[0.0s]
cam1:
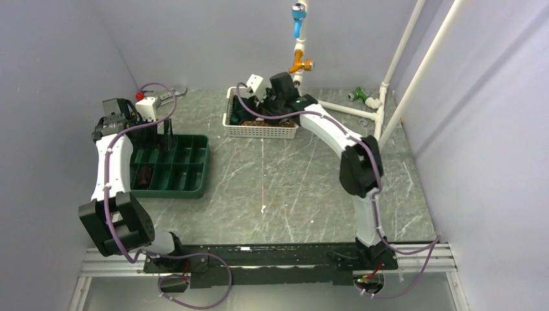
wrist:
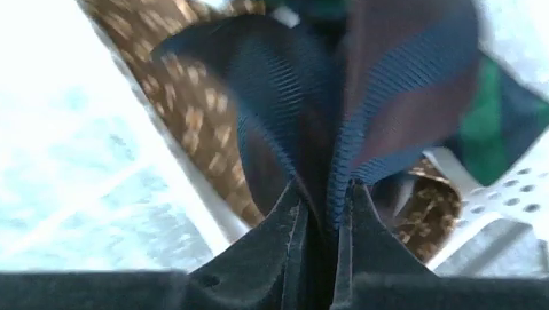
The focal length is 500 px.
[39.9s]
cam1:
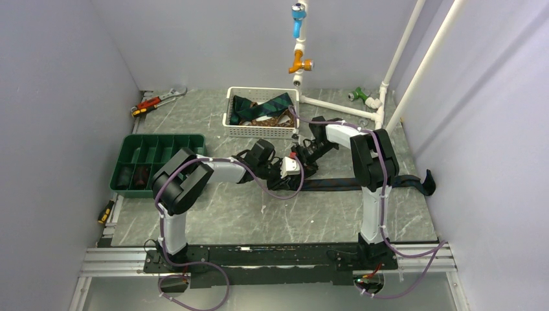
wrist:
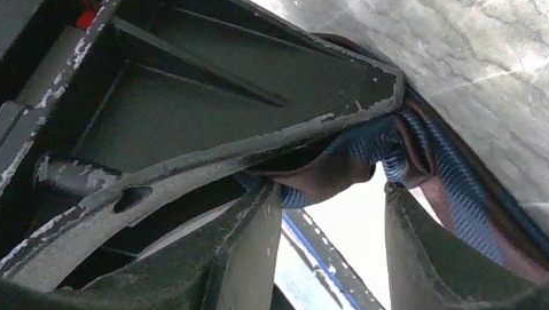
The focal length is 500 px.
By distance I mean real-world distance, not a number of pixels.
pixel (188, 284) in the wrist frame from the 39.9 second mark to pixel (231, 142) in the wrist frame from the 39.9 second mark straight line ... 60 mm
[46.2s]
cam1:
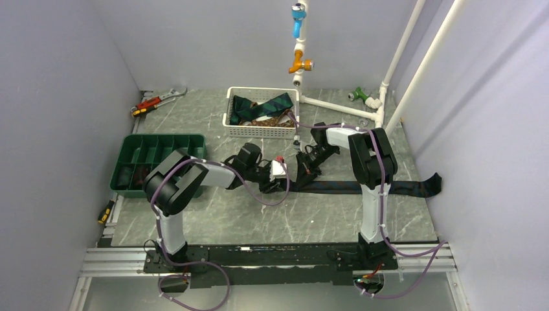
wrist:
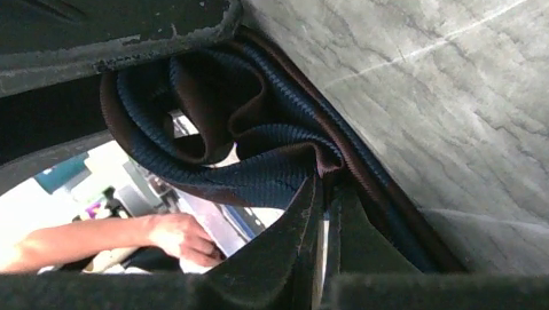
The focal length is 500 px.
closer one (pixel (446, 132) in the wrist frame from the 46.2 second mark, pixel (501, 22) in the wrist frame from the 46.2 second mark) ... pixel (501, 22) in the wrist frame from the 46.2 second mark
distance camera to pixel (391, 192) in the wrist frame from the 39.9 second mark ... 127 mm
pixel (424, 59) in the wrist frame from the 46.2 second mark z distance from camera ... 85 mm
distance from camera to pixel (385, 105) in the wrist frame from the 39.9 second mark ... 140 mm
